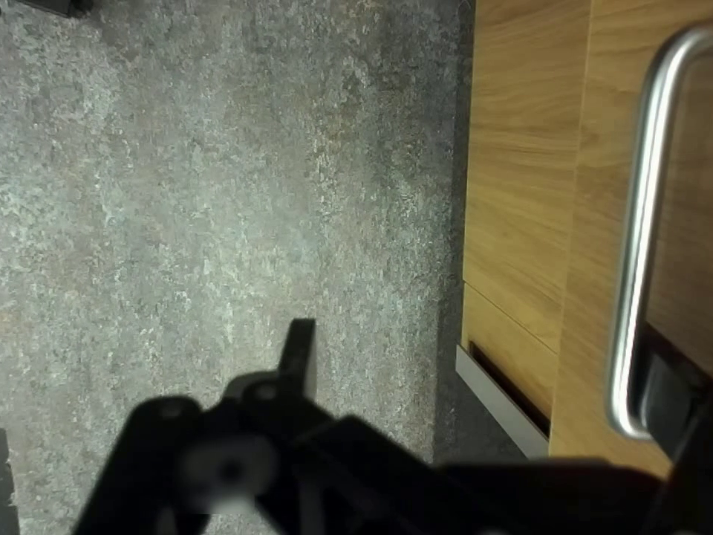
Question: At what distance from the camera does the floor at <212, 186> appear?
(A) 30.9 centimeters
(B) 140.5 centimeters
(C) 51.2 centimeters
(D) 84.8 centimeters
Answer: (D) 84.8 centimeters

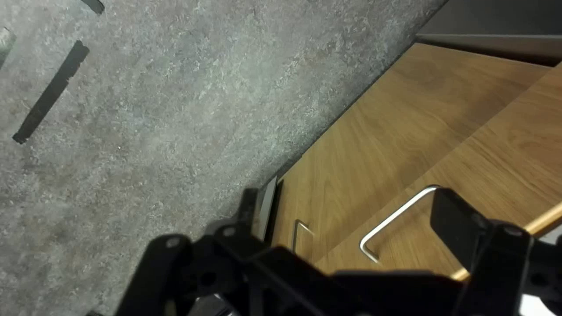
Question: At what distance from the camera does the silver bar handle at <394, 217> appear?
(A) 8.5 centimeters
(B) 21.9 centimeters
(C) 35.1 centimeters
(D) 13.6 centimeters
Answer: (C) 35.1 centimeters

